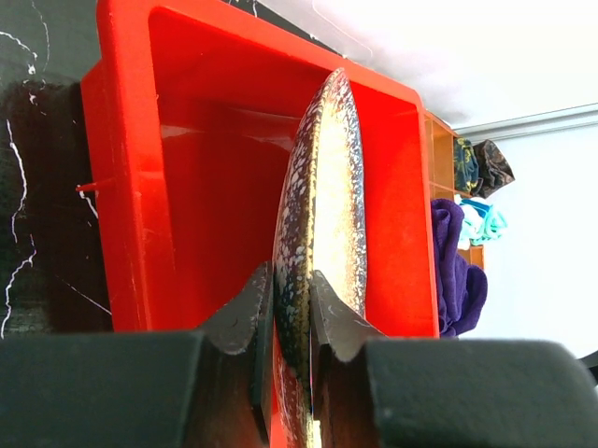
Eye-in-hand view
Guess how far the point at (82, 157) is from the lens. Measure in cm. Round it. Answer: 18 cm
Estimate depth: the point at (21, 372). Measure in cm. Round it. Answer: 3 cm
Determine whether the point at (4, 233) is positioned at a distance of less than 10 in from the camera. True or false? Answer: true
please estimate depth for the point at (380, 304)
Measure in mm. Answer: 383 mm
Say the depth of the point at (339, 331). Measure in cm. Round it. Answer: 8 cm
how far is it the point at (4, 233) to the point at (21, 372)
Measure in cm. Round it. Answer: 16 cm
